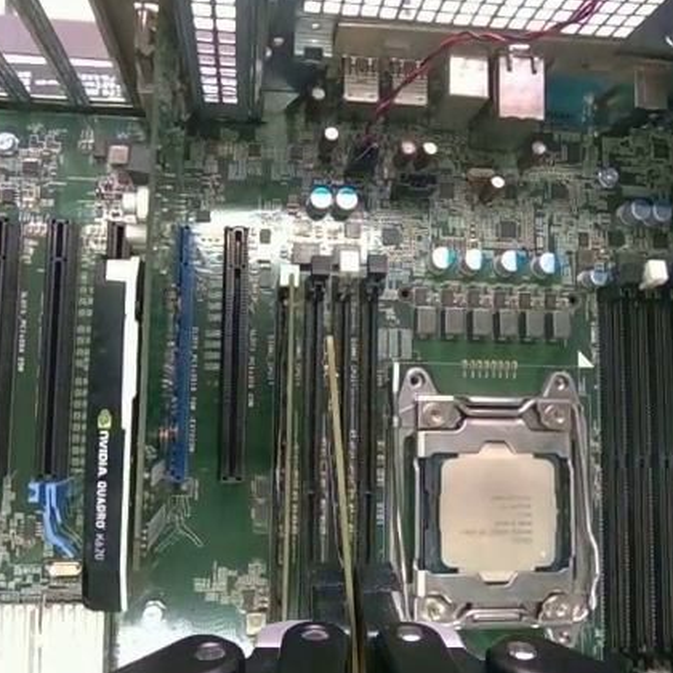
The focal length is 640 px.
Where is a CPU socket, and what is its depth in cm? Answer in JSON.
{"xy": [492, 544], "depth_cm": 22.6}
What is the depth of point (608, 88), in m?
0.241
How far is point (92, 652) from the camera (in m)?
0.208
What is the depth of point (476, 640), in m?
0.229
